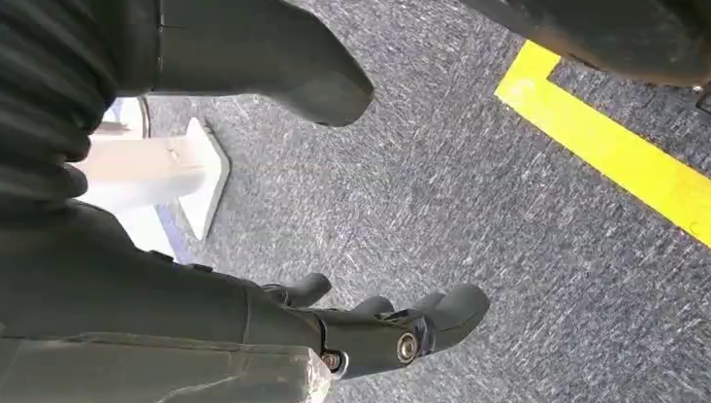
The spot at (604, 172) is at a depth of 52 centimetres.
The spot at (209, 2) is at a depth of 19 centimetres.
The spot at (271, 149) is at a depth of 107 centimetres.
The spot at (556, 109) is at a depth of 56 centimetres.
